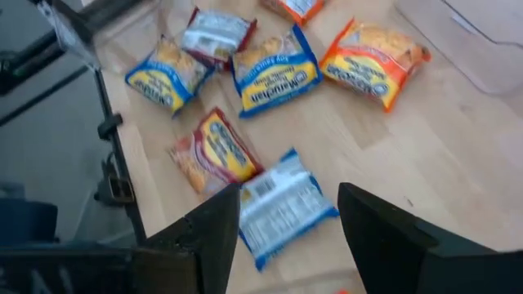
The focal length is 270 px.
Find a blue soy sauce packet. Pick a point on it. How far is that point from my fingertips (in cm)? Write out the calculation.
Where the fingertips would meet: pixel (288, 193), depth ≈ 10.9 cm
Blue soy sauce packet: pixel (286, 207), depth ≈ 34.5 cm
Ahead = object depth - fingertip depth = 34.5 - 10.9 = 23.6 cm
Right of the fingertips ≈ 2.1 cm
Down from the fingertips ≈ 5.8 cm
Straight-line distance = √(ahead² + right² + down²) = √(23.6² + 2.1² + 5.8²) = 24.4 cm
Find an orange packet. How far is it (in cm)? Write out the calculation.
Pixel: (374, 56)
Edge pixels: (356, 90), (394, 30)
Span in pixels = √((394 - 356)² + (90 - 30)²) = 71 px
Physical span ≈ 10.7 cm
Distance from the camera = focal length × physical span / span in pixels = 270 × 10.7 / 71 = 40.7 cm
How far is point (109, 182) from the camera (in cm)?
43.2
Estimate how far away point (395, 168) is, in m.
0.360
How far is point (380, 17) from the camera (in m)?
0.429
